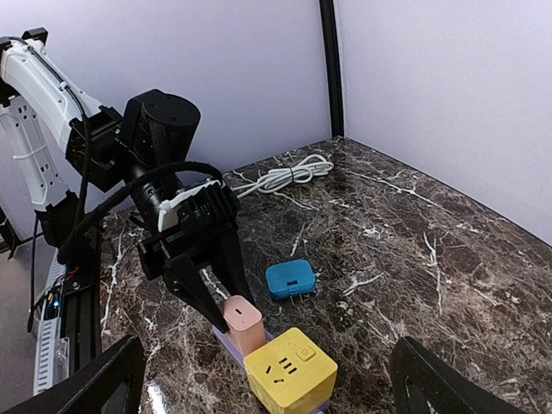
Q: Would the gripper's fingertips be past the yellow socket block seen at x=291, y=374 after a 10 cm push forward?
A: Yes
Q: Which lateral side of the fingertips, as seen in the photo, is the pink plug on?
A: Left
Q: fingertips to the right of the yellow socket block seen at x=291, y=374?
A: No
